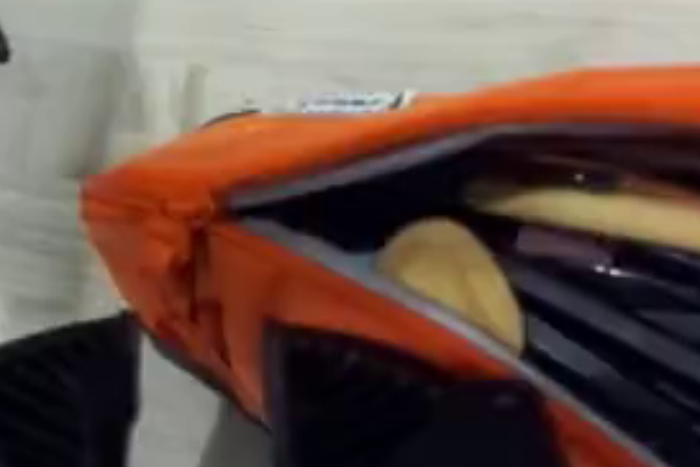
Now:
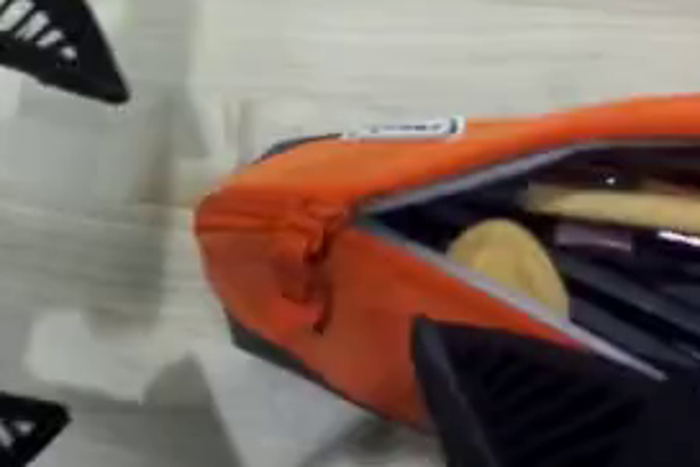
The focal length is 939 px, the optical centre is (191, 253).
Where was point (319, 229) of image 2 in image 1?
[187, 221]
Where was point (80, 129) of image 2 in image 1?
[16, 95]
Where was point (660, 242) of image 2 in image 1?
[646, 258]
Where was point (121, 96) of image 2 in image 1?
[5, 55]
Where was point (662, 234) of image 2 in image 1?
[647, 248]
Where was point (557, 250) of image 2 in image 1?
[514, 259]
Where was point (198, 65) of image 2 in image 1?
[147, 24]
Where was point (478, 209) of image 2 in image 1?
[412, 205]
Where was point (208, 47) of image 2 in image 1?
[159, 4]
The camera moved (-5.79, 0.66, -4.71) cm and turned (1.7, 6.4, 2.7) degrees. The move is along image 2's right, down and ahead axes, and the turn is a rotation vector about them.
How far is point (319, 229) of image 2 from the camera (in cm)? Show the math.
In image 1: (187, 221)
Lens distortion: small
With the camera's turn undone = (187, 221) rotated by (-1.7, -6.4, -2.7) degrees = (81, 251)
Shift in x = 81 − 319 = -238 px
Pixels from centre = 81 − 191 = -110 px
Depth = (focal length × move right − pixels from centre × move ahead) / shift = (939 × (-5.79) − (-110) × (-4.71)) / (-238) = (-5436.81 − 518.1) / (-238) = -5954.91 / (-238) = 25.0 cm
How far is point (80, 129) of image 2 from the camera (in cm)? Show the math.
In image 1: (16, 95)
Lens distortion: small
With the camera's turn undone = (16, 95) rotated by (-1.7, -6.4, -2.7) degrees = (-101, 131)
Shift in x = -101 − 80 = -181 px
Pixels from centre = -101 − 191 = -292 px
Depth = (focal length × move right − pixels from centre × move ahead) / shift = (939 × (-5.79) − (-292) × (-4.71)) / (-181) = (-5436.81 − 1375.32) / (-181) = -6812.13 / (-181) = 37.6 cm
